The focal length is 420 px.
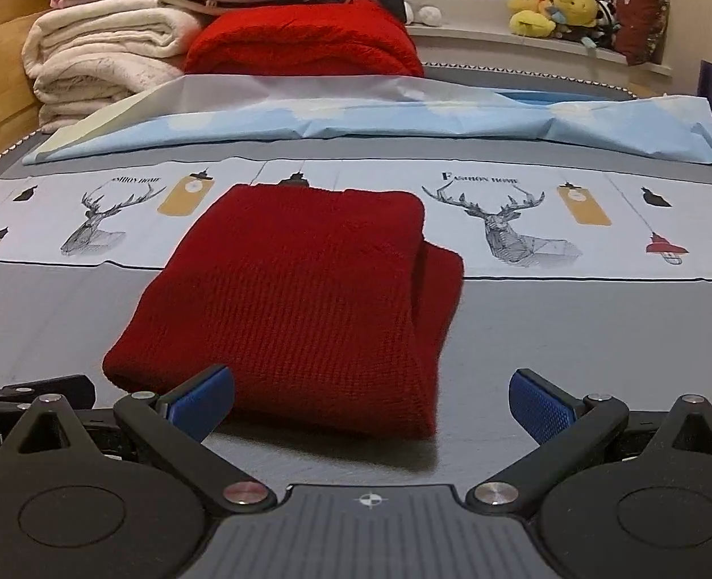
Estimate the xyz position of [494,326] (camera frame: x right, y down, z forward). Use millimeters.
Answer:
(129, 36, 385)

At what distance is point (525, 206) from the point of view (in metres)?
0.558

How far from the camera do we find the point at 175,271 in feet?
1.102

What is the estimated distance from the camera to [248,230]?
1.237 feet

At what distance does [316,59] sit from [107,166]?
50.7 cm

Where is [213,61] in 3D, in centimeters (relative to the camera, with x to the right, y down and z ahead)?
(-33.3, -51.7, 83.9)

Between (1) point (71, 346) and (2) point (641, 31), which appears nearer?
(1) point (71, 346)

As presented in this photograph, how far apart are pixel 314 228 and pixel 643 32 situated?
1461mm

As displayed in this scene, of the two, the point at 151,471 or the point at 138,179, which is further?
the point at 138,179

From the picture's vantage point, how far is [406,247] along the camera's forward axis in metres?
0.356

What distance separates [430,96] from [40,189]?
885 mm

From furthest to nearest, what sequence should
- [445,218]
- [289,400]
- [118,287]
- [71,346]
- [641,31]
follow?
[641,31] > [445,218] > [118,287] > [71,346] > [289,400]

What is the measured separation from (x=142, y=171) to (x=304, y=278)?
575 mm

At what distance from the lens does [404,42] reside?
2.814 ft

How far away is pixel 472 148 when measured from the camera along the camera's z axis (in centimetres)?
71.9

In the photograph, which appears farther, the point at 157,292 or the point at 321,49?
the point at 321,49

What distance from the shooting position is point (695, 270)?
0.431 meters

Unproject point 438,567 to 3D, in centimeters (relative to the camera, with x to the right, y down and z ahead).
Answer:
(1.0, 3.5, 4.4)

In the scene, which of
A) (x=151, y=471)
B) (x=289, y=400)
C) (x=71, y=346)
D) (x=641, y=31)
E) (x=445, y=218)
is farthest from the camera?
(x=641, y=31)

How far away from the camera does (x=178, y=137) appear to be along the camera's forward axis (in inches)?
31.46

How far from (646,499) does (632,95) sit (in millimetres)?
1557

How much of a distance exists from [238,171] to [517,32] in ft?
3.644

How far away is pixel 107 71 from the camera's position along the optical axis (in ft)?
2.769
